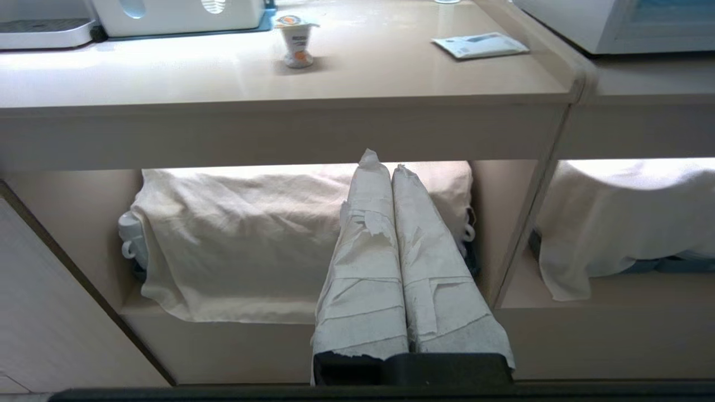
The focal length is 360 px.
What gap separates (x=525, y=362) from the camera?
0.944 metres

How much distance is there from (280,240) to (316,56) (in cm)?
38.4

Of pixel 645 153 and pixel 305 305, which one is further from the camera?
pixel 305 305

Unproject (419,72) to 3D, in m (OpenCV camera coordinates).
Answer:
(0.081, -0.178, 0.497)

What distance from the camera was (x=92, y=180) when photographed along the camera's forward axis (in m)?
0.708

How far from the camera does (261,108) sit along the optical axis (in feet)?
1.477

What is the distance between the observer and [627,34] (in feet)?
1.585

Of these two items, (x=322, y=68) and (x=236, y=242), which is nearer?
(x=322, y=68)

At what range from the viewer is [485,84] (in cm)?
46.3

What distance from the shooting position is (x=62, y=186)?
0.638 metres

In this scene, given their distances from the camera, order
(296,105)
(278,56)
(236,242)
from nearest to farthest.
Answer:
(296,105), (278,56), (236,242)

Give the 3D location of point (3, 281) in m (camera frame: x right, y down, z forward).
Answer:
(-0.676, 0.152, 0.675)

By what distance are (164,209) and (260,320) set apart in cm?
31.3

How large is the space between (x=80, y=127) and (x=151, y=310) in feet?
1.554

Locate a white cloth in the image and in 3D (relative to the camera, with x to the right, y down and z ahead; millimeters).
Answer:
[239, 246], at (-259, 97, 775)

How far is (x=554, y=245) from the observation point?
79.3 centimetres

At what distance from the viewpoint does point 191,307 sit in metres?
0.779

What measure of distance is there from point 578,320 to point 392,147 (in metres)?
0.642
